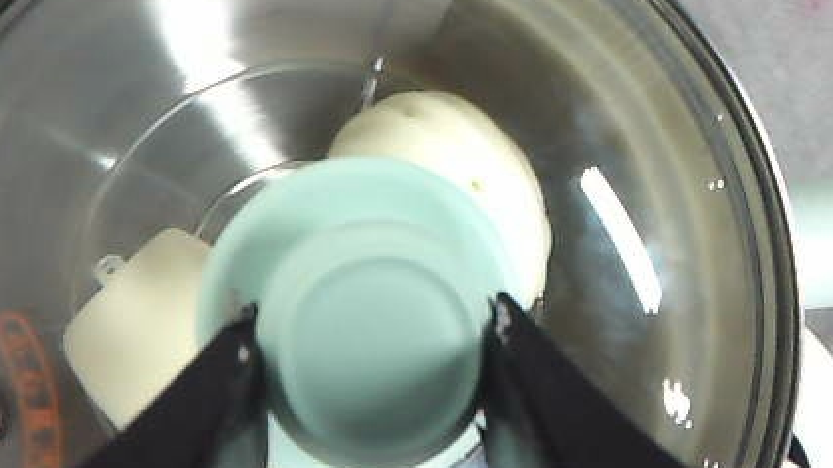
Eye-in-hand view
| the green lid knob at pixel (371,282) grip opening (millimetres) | 38 |
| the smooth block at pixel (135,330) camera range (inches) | 6.7 |
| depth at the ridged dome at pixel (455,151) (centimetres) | 17.5 |
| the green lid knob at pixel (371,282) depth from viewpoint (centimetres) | 10.6 |
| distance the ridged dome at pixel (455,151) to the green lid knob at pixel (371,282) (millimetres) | 72 |
